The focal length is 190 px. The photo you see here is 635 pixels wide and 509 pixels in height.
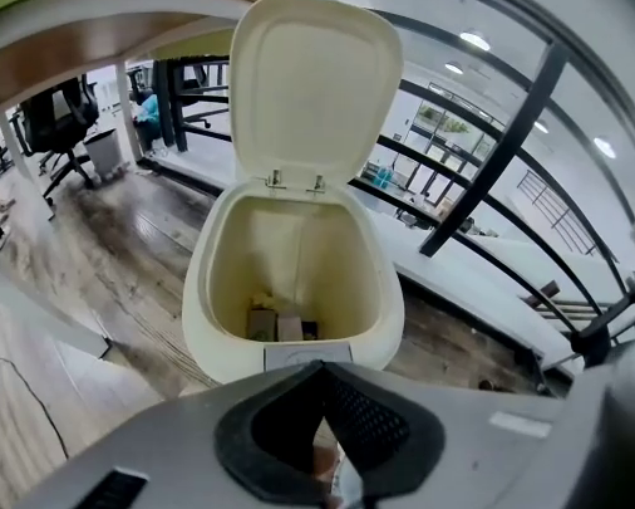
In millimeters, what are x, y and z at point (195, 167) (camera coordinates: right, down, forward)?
(-618, -450, 835)

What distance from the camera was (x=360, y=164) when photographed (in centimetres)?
25.9

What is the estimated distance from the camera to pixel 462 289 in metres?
0.657

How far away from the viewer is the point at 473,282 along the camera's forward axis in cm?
70.0

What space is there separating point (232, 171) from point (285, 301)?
2.368ft

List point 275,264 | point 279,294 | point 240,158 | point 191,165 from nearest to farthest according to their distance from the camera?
point 240,158
point 275,264
point 279,294
point 191,165

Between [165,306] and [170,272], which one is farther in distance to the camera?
[170,272]

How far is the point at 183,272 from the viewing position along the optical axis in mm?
569

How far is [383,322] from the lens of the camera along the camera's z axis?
6.39 inches

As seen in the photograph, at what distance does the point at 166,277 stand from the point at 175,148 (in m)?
0.903

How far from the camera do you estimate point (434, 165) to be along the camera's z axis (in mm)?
514

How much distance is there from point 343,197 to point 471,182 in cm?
49.1

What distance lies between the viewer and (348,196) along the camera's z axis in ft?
0.951

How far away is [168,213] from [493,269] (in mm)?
1646

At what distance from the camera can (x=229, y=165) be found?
0.888 metres

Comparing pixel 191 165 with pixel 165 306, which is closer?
pixel 165 306

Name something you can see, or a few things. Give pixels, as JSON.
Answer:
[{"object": "lid", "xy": [315, 88]}, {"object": "small crumpled scrap", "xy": [339, 481]}]

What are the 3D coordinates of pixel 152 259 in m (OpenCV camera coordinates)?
(-0.603, 0.008, 0.568)
